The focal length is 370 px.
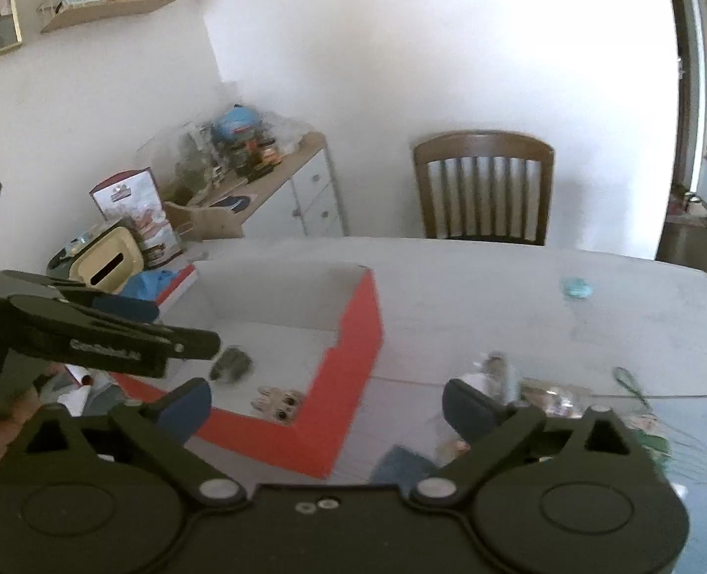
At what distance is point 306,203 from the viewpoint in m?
1.110

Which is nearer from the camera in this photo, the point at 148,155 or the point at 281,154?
the point at 148,155

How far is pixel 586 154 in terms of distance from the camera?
3.221ft

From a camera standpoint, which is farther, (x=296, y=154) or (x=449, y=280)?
(x=296, y=154)

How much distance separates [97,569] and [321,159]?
126.0cm

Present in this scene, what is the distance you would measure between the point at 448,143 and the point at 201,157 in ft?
2.439

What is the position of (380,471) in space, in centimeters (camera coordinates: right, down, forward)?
(2.8, 17.6, 32.1)

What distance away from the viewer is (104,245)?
2.000 ft

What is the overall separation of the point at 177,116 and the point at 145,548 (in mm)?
1233

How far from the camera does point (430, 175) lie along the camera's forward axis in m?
1.120

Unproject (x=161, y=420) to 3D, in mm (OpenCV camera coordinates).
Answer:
(-51, 36, 84)

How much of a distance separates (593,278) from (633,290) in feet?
0.230

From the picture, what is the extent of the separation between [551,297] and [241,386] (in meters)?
0.432

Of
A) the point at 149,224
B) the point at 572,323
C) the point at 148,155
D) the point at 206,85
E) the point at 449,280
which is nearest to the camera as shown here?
the point at 572,323

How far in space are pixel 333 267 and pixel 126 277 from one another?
1.686 feet

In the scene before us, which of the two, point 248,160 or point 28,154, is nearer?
point 28,154

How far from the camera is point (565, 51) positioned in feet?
2.628

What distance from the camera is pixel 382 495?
5.6cm

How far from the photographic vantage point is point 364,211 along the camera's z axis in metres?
1.370

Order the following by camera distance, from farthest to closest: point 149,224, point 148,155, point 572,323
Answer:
point 148,155
point 149,224
point 572,323

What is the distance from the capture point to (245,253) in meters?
0.717

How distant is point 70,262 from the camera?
0.543 m

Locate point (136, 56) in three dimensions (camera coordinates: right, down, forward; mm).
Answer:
(-618, -685, 778)
